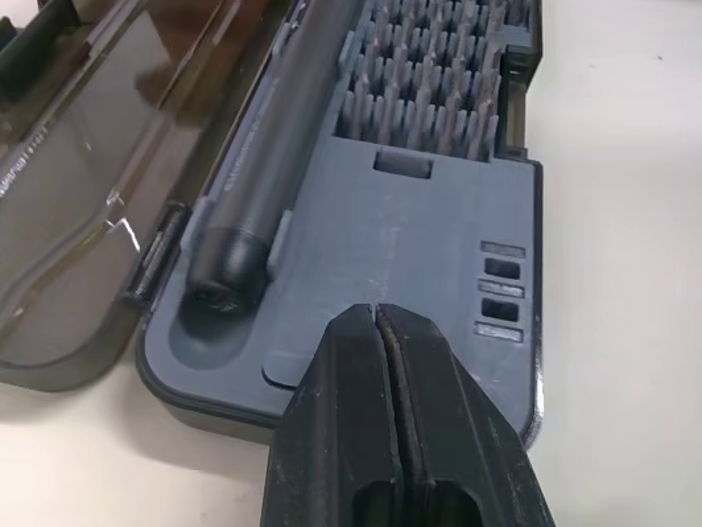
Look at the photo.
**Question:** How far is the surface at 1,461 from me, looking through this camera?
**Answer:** The surface at 1,461 sits about 101 mm away.

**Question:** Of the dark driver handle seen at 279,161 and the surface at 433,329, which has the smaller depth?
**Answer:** The surface at 433,329.

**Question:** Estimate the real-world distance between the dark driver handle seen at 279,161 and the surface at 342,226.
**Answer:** approx 21 mm

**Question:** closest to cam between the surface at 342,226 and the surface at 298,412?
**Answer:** The surface at 298,412 is the nearer one.

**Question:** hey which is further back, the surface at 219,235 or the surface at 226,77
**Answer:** The surface at 226,77 is further.

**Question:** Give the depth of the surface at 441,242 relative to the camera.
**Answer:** The camera is 121 mm from the surface at 441,242.

